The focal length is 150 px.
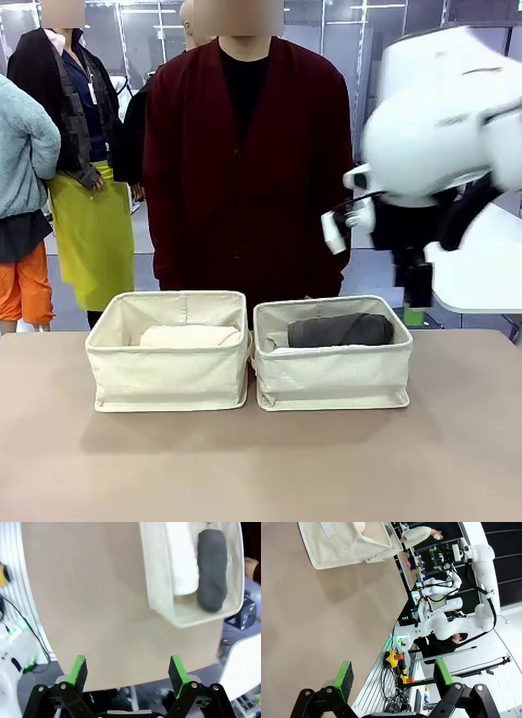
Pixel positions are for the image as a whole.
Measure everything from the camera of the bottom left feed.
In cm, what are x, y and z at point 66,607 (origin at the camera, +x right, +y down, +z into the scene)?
(-17.2, -4.1, 37.2)

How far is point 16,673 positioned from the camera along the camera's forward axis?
1.238 ft

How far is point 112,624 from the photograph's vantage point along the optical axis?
1.350 feet

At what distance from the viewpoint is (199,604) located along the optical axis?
1.125 feet

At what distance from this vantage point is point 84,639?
0.420m

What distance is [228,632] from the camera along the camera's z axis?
1268 mm

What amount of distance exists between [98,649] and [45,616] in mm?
187

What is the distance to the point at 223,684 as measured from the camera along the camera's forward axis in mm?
636

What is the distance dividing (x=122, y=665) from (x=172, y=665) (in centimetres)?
37.2

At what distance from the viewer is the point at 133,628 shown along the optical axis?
424 mm

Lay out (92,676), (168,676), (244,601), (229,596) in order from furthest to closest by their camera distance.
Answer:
(244,601) → (168,676) → (92,676) → (229,596)

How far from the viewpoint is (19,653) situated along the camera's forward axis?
0.434 m

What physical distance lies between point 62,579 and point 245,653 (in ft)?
2.720

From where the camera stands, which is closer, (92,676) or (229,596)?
(229,596)

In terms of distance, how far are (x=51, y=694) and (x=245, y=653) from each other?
80.0 cm

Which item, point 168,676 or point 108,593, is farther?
point 168,676

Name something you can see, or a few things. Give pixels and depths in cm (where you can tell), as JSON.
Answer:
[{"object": "dark grey towel", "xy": [212, 570], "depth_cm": 29.4}, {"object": "white towel", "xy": [181, 563]}]

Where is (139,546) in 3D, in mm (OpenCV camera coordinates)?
(21, -187, 330)
